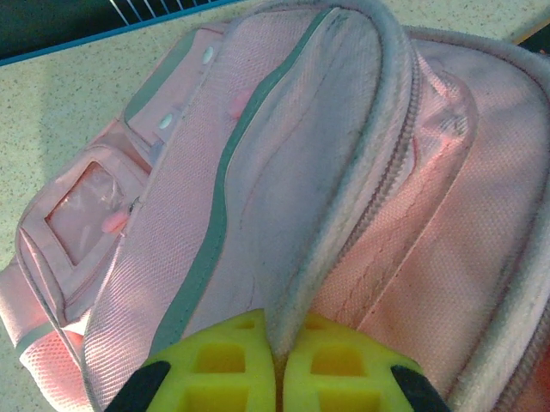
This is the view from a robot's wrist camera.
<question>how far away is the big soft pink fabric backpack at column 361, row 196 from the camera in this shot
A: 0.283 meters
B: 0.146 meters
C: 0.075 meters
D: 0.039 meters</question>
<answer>C</answer>
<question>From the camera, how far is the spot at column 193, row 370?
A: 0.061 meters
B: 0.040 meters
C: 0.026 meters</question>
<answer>A</answer>
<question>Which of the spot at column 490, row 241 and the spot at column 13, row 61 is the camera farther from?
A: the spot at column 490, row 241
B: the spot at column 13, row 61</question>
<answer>B</answer>
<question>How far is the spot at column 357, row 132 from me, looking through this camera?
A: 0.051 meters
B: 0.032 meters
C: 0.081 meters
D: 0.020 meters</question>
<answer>C</answer>
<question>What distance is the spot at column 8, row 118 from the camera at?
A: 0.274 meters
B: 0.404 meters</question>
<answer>B</answer>
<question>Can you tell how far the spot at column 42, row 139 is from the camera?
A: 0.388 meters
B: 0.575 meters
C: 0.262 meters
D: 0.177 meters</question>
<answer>A</answer>
